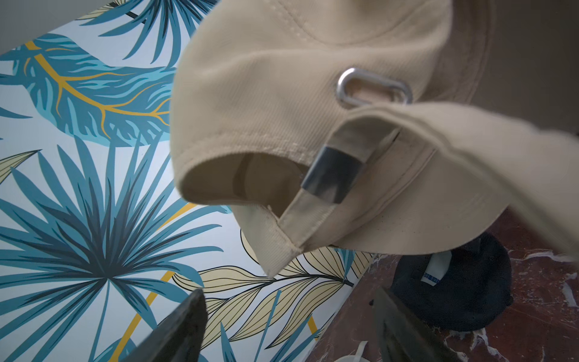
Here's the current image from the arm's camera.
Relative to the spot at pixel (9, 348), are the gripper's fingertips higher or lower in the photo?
Higher
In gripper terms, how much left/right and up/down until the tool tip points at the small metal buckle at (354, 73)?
Right: 2.5 centimetres, up: 8.7 centimetres
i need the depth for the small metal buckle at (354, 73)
~7.7 centimetres
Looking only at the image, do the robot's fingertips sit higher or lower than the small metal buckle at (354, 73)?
Lower
